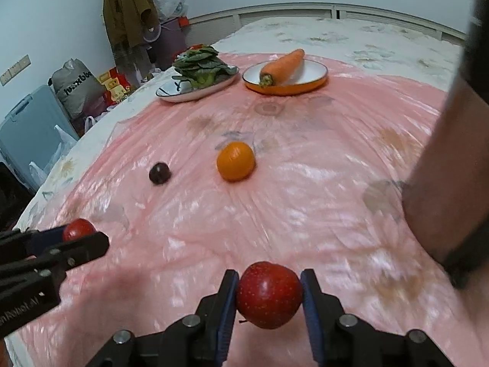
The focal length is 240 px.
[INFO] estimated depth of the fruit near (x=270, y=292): 9.5 centimetres.
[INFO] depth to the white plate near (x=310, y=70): 41.4 centimetres.
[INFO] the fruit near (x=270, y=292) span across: 2.9 centimetres.
